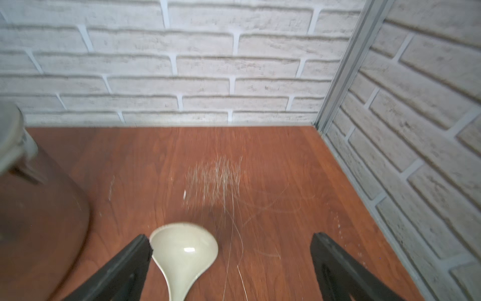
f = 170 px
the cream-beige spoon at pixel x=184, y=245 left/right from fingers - Left by 2.7 inches.
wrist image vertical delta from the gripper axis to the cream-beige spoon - Down by 5.2 inches.
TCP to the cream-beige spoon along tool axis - 3.6 inches.
